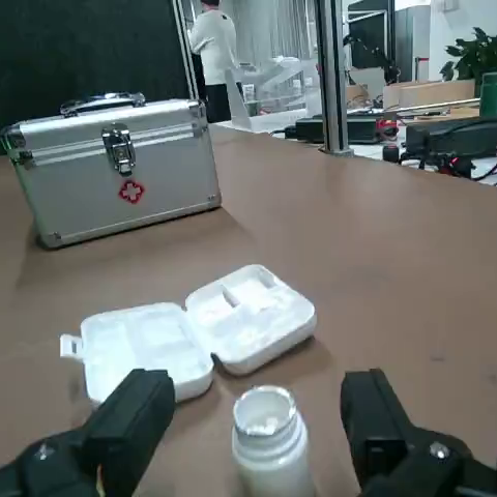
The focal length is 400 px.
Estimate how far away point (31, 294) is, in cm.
41.6
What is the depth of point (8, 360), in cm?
31.3
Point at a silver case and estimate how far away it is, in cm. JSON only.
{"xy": [116, 171], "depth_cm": 52.5}
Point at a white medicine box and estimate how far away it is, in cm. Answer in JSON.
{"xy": [192, 337], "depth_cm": 28.9}
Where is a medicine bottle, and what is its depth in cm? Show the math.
Position in the image: (270, 445)
Edge pixels: (232, 447), (307, 438)
Size in pixels = √((307 − 232)² + (447 − 438)²) = 76 px
Real size ≈ 3.2 cm
Depth = focal length × real size / size in pixels = 400 × 3.2 / 76 = 16.8 cm
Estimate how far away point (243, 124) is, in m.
1.510
